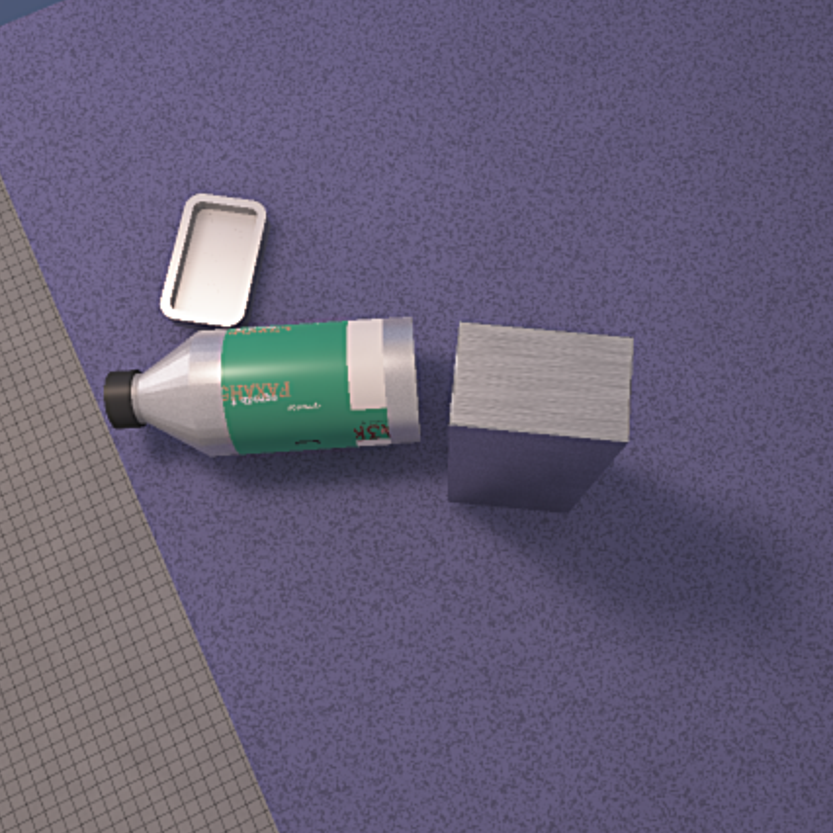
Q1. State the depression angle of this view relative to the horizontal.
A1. about 74°

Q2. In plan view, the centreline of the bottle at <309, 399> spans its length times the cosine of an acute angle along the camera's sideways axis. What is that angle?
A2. about 4°

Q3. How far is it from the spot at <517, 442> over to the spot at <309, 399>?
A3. about 0.127 m

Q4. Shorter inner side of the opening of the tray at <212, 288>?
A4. about 0.038 m

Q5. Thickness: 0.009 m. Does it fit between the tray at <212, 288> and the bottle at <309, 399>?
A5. yep

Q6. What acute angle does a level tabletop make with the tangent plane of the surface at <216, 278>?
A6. about 0°

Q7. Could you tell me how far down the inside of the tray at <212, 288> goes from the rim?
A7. about 0.008 m

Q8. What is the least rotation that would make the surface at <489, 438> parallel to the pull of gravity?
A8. about 0°

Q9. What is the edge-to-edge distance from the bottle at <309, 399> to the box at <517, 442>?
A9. about 0.016 m

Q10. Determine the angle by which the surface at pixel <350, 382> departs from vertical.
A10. about 73°

